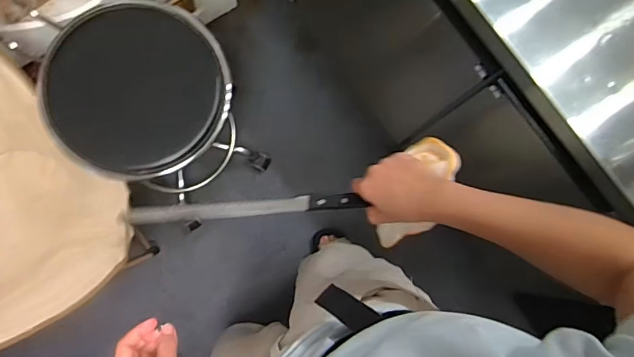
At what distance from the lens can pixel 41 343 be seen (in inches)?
59.73

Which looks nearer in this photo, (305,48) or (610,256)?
(610,256)

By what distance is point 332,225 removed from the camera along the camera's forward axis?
4.809 feet

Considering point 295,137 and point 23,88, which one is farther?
point 295,137

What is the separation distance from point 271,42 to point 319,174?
0.50 meters

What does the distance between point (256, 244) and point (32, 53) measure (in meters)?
0.79

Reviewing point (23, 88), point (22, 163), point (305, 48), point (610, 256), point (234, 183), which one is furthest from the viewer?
point (305, 48)

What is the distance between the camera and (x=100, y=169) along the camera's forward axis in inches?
35.93

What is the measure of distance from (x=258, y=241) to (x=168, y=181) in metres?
0.33

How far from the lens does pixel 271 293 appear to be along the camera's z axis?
1.43 m

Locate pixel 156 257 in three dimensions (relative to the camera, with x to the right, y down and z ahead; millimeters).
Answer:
(-510, 252, 1431)

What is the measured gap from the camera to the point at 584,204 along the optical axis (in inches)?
32.45

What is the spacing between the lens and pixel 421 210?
494 mm

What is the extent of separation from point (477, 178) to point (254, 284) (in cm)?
75.5

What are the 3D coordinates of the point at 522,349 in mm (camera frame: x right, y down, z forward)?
(127, 105, 277)

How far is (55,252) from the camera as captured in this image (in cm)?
110.0

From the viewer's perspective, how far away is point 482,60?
2.722 ft

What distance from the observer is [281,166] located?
66.94 inches

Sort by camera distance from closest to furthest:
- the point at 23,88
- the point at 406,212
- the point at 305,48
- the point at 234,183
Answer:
1. the point at 406,212
2. the point at 23,88
3. the point at 234,183
4. the point at 305,48

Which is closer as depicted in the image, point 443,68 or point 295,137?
point 443,68

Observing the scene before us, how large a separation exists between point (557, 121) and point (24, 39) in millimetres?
1113

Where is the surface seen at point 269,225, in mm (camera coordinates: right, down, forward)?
(-152, 150, 1435)

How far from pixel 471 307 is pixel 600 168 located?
1022 mm
